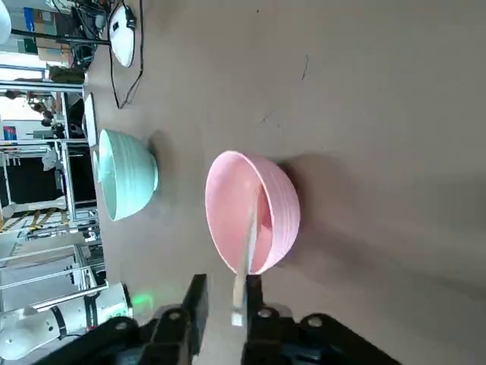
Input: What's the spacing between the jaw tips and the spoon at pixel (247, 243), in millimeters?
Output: 84
